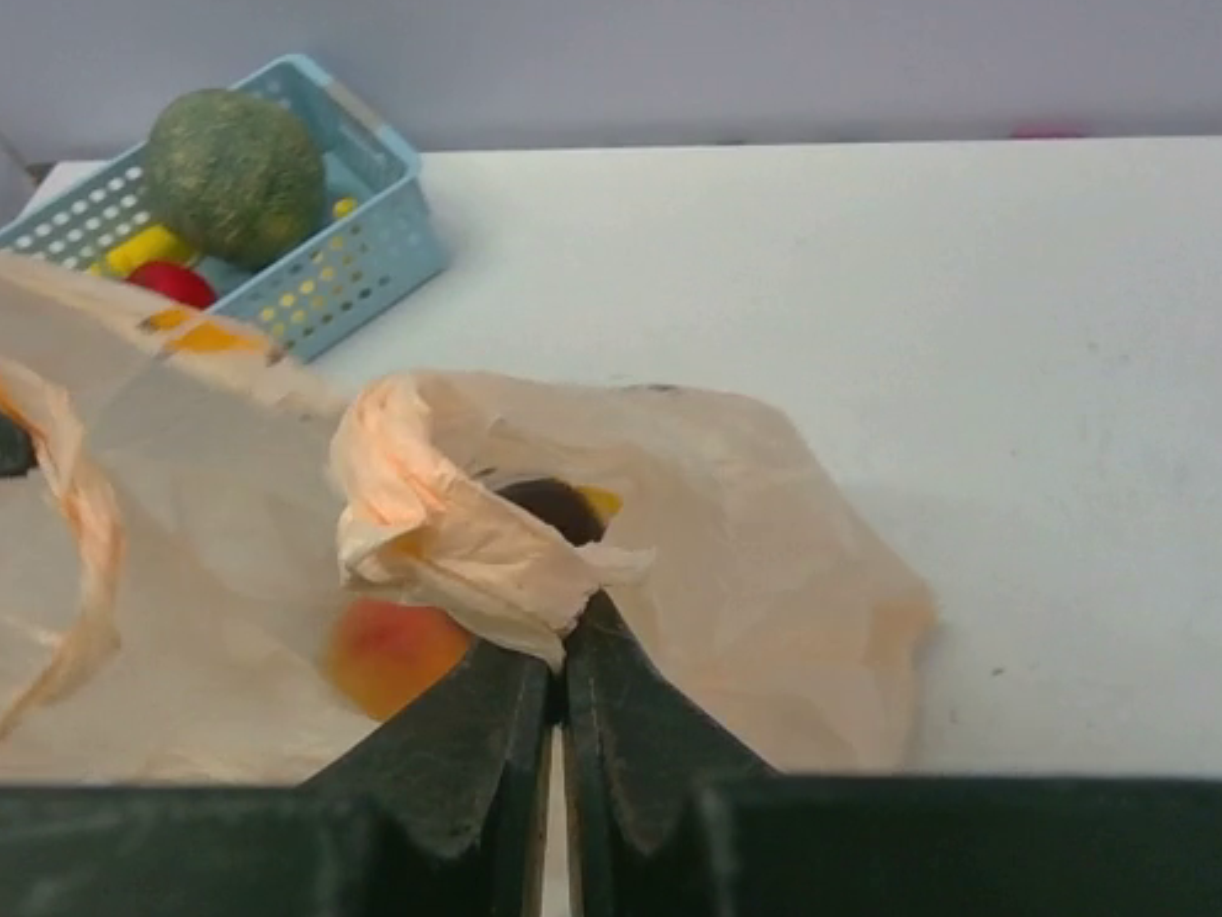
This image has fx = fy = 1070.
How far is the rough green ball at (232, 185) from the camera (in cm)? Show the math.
Actual span ≈ 10.4 cm
Opposite edges: (202, 247), (274, 103)
Span in the image = √((274 − 202)² + (247 − 103)²) = 161 px
Depth = focal length × actual span ÷ span in the image = 1070 × 10.4 ÷ 161 = 69.1 cm
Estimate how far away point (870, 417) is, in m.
0.569
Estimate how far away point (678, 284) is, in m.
0.660
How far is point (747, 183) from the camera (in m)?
0.695
